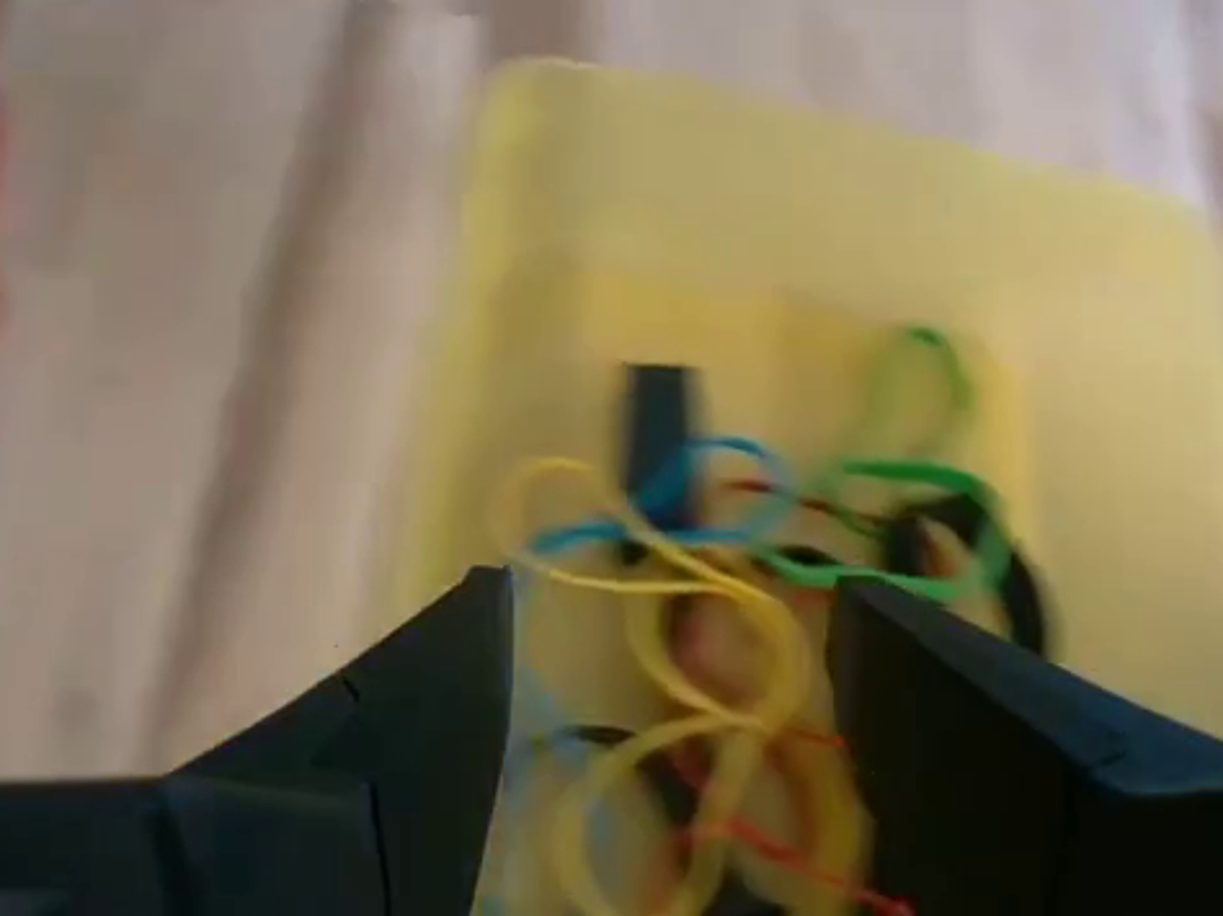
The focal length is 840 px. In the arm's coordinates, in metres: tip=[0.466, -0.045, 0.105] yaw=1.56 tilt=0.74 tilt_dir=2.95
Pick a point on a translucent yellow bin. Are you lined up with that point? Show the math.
Translucent yellow bin: at (715, 230)
Spot straight below the gripper: (575, 683)
Error right in the image ≈ 0.035 m
Error up in the image ≈ 0.118 m
Image right, in the arm's axes = (cos(yaw), sin(yaw)) = (cos(1.56), sin(1.56)) = (0.011, 1.000)
Image up, in the arm's axes = (-sin(yaw), cos(yaw)) = (-1.000, 0.011)
Move = error right × image right + error up × image up = 0.035 × (0.011, 1.000) + 0.118 × (-1.000, 0.011) = (-0.118, 0.036) m
New position = tip + move = (0.466, -0.045) + (-0.118, 0.036) = (0.348, -0.009) m
Distance to move = √((-0.118)² + 0.036²) = 0.123 m
Lined up (within 0.02 m)? 0.123 ≥ 0.02, so no
